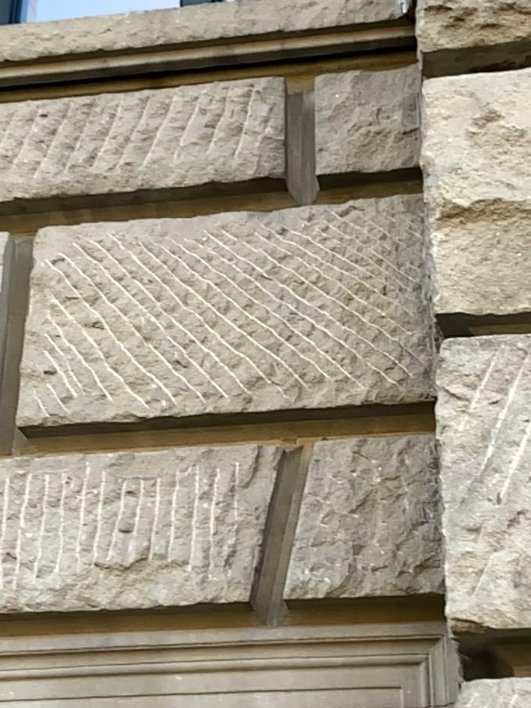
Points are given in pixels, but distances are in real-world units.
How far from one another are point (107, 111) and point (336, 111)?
482 millimetres

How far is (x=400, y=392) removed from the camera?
7.32 ft

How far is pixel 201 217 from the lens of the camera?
2.47 meters

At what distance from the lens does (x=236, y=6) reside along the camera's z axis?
2.70 meters

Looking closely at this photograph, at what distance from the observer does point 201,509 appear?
2.21 meters

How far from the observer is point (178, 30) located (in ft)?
8.82

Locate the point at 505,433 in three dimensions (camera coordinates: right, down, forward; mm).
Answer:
(342, 113, 1752)

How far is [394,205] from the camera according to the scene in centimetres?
242

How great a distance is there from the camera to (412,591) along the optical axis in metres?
2.07

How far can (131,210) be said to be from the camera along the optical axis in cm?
251

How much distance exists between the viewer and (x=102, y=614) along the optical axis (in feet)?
7.13

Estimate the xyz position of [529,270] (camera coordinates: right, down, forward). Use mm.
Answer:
(407, -130, 1910)

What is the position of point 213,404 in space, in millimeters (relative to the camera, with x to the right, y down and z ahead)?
(-96, 93, 2285)
